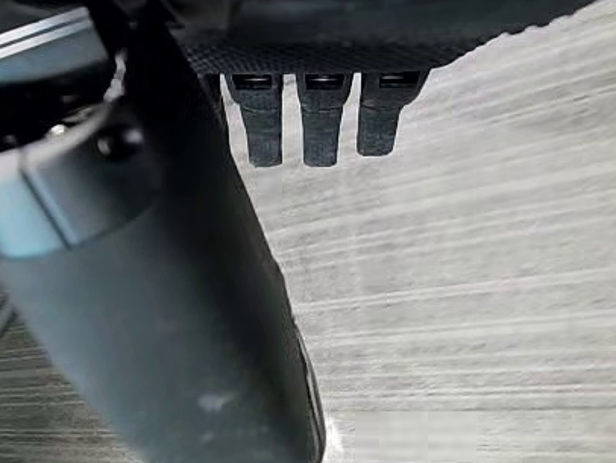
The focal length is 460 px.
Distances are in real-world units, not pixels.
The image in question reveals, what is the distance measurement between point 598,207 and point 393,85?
0.508m

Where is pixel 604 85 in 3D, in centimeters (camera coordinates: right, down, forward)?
(34.5, -17.0, 53.5)

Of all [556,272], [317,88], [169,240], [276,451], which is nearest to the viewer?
[169,240]

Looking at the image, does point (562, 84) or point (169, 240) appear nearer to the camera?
point (169, 240)

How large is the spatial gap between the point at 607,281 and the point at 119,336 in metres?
0.581

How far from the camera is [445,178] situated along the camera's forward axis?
23.61 inches

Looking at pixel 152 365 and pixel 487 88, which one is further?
pixel 487 88

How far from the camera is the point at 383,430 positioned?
596 mm

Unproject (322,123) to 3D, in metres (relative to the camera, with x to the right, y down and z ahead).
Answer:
(0.004, -0.035, 0.148)

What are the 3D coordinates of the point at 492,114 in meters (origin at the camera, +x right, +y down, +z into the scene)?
(0.234, -0.149, 0.583)

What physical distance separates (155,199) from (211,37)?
0.030 m

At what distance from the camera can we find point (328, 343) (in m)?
0.640

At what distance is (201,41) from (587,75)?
0.608 meters

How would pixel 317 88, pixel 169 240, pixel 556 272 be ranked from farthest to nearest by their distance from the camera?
1. pixel 556 272
2. pixel 317 88
3. pixel 169 240

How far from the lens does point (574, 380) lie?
523 millimetres

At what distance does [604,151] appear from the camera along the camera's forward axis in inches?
20.86

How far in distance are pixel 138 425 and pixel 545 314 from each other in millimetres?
561

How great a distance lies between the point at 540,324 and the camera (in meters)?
0.541

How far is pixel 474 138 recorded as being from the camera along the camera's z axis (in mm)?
590

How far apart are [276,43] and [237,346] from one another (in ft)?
0.153

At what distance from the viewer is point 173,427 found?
0.067m

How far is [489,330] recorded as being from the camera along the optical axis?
561mm

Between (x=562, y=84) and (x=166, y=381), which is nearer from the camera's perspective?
(x=166, y=381)
